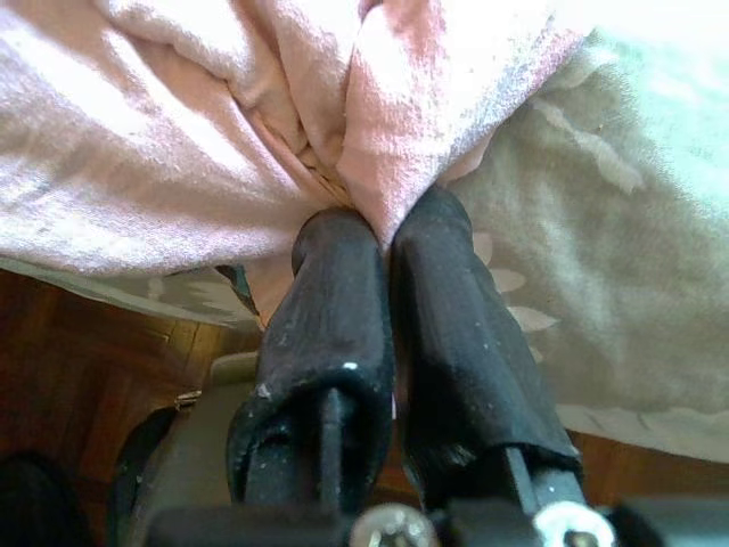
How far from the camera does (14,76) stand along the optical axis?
0.078 metres

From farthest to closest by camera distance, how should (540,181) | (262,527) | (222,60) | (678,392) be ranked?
(678,392)
(540,181)
(222,60)
(262,527)

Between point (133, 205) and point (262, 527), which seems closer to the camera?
point (262, 527)

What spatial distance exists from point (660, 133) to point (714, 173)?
1.4cm

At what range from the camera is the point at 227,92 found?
0.273 feet

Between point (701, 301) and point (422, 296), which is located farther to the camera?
point (701, 301)

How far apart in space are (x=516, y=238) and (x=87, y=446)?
576 mm

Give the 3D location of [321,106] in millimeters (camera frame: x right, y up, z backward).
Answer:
(-7, 29, -81)

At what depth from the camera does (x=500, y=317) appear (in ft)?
0.203

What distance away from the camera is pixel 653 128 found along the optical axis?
0.296ft

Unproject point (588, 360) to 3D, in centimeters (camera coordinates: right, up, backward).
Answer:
(6.4, -2.6, -12.8)

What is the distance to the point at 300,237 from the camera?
0.082 metres

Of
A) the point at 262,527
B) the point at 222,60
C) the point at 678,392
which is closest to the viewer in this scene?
the point at 262,527

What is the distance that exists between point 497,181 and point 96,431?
1.873 ft

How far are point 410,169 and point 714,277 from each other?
0.078 m

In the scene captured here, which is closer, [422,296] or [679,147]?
[422,296]

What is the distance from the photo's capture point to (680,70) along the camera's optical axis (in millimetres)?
86

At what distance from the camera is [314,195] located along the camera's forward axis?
87 millimetres

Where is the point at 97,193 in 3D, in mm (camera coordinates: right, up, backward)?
(-52, 15, -90)

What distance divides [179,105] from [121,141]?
0.012 m

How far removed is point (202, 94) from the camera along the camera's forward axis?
0.083 m

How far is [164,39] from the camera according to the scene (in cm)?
7.6

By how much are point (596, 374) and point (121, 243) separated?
0.426ft
